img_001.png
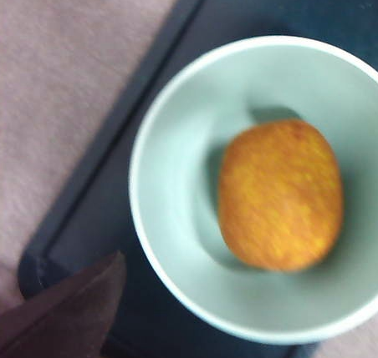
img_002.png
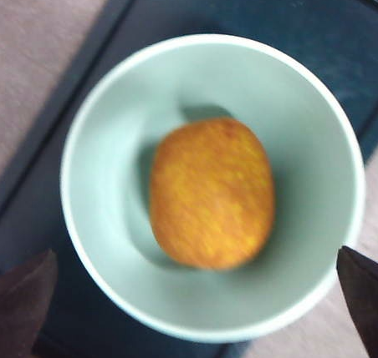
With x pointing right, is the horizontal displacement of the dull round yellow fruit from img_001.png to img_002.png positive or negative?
negative

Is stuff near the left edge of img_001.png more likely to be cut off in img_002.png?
yes

